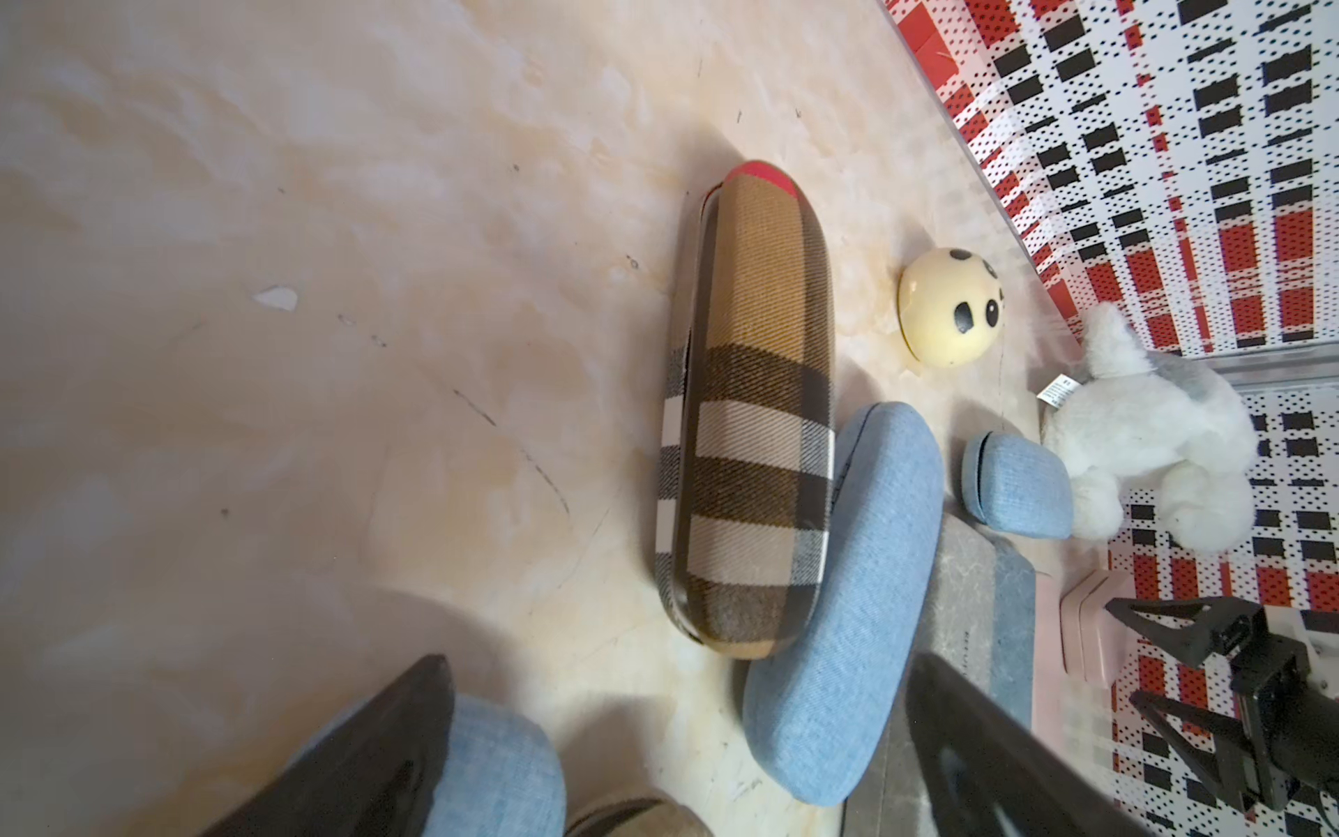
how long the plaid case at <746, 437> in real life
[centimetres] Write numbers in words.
Fifteen centimetres

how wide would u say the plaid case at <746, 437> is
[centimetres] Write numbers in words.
Six centimetres

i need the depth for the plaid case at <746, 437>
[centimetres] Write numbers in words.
Fourteen centimetres

